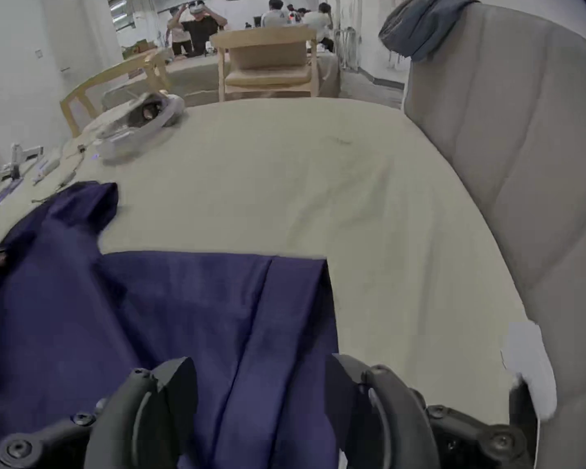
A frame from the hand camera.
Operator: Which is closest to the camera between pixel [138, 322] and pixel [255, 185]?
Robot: pixel [138, 322]
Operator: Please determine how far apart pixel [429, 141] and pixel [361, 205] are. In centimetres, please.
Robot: 35.2 cm
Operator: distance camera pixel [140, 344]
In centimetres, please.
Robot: 17.5 cm
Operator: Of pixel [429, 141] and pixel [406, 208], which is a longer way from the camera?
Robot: pixel [429, 141]
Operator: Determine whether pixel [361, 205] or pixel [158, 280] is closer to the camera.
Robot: pixel [158, 280]
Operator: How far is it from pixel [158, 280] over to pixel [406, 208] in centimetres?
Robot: 33.7 cm
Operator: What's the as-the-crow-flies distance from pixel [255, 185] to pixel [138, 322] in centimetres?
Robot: 24.5 cm
